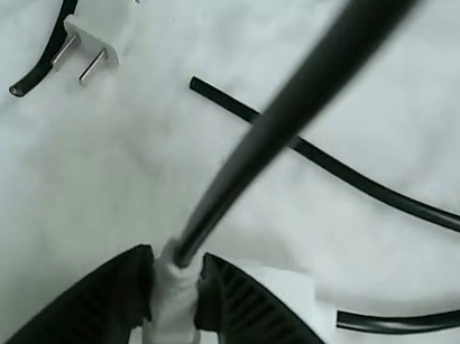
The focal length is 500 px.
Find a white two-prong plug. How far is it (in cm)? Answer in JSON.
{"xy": [102, 29], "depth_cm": 19.1}
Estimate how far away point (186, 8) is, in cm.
19.6
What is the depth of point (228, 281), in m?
0.123
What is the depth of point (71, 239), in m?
0.175
